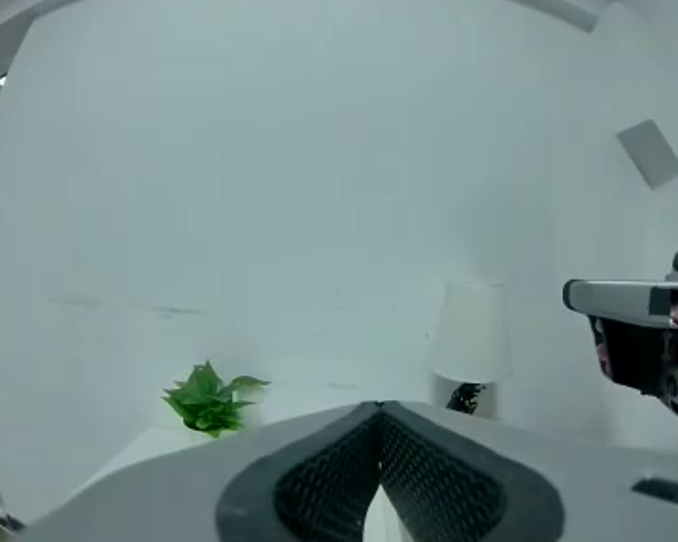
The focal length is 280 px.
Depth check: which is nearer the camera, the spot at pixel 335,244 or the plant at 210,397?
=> The plant at 210,397
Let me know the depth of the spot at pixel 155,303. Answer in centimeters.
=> About 61.4 cm
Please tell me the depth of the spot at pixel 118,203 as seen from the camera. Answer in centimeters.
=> About 62.0 cm
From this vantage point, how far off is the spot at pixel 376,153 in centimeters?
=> About 62.2 cm
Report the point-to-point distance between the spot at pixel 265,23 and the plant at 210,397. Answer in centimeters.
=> About 92.0 cm
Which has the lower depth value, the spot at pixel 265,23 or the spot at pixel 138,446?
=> The spot at pixel 138,446
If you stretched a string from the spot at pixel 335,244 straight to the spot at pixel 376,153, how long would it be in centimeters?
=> About 23.2 cm
